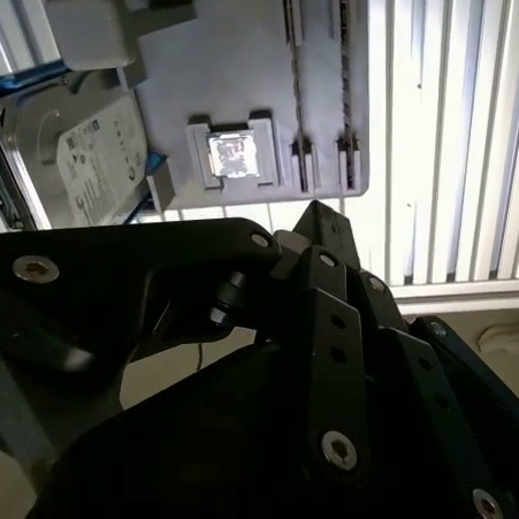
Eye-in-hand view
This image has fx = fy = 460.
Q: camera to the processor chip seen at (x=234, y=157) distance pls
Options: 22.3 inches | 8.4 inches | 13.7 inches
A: 13.7 inches
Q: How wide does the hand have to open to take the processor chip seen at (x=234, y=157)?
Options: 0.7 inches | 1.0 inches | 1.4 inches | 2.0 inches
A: 1.4 inches
